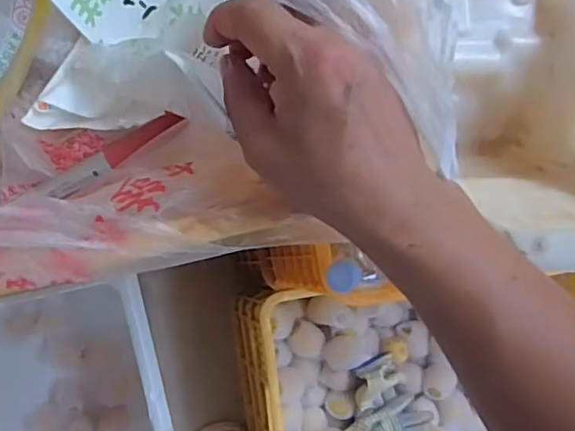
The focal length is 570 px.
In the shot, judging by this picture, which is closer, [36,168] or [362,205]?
[362,205]

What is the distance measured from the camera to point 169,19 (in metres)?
0.37

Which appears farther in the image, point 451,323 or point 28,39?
point 28,39

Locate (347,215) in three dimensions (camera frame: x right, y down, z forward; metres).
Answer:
(0.026, 0.001, 0.269)

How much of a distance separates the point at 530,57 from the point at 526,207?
25.6 centimetres

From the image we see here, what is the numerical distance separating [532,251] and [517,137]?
17.57 inches

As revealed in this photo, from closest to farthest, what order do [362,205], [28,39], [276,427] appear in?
[362,205] → [28,39] → [276,427]

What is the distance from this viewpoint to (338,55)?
0.25 m

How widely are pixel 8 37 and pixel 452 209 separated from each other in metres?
0.26

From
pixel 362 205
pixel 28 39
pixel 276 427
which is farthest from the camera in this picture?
pixel 276 427

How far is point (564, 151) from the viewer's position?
2.367 feet

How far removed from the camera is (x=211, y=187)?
0.32 meters

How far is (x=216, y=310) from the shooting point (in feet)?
4.04

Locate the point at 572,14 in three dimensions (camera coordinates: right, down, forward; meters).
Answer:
(0.308, -0.216, 0.707)

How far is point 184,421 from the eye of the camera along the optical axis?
1226mm

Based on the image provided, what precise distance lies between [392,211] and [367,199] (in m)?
0.01

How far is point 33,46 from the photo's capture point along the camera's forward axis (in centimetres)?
33.8

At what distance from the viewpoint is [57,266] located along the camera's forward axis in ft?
0.95

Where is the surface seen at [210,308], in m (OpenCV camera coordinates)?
(-0.172, 0.209, 1.231)

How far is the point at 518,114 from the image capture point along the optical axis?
2.583 ft

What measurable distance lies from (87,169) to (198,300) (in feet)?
3.02

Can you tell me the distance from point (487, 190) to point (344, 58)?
413 mm
